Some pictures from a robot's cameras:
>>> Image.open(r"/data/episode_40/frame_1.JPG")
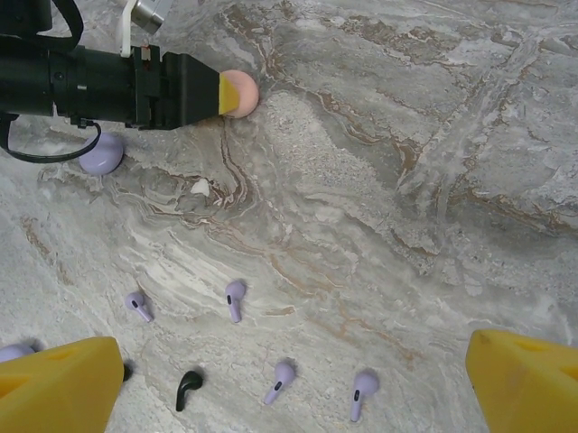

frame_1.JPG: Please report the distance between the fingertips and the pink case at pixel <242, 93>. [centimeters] about 31.1 cm
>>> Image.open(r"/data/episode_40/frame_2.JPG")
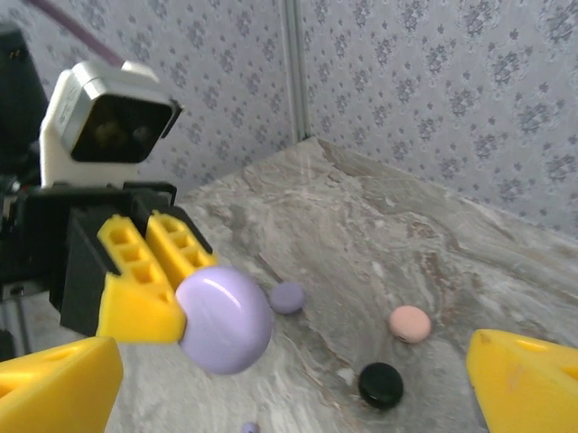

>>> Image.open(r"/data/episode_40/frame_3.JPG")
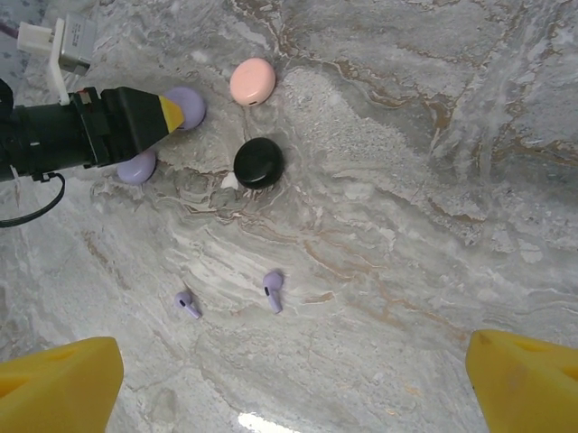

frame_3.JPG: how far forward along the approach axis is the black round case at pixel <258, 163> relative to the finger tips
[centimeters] about 23.8 cm
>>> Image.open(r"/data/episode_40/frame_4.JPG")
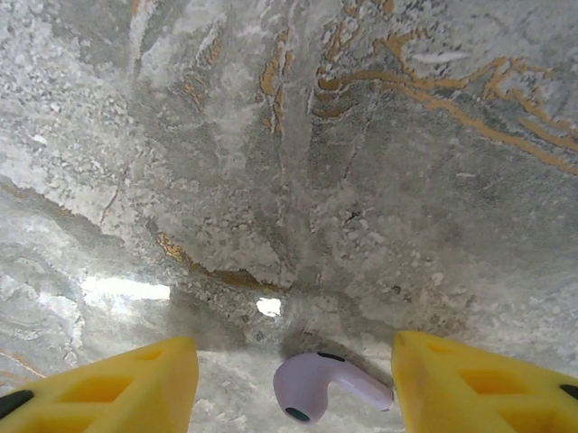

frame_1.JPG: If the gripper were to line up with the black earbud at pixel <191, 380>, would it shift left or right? left
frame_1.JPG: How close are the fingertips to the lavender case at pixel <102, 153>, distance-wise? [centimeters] about 36.7 cm
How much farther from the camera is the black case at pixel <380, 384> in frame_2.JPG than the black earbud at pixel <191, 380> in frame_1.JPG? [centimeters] 9.7 cm
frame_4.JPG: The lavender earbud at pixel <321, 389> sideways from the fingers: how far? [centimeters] right by 0.7 cm
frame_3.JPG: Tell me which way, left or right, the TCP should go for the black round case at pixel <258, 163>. left
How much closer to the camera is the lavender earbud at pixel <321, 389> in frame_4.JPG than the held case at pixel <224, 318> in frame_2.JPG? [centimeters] 5.2 cm
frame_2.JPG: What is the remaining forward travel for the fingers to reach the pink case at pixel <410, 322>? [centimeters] about 26.6 cm
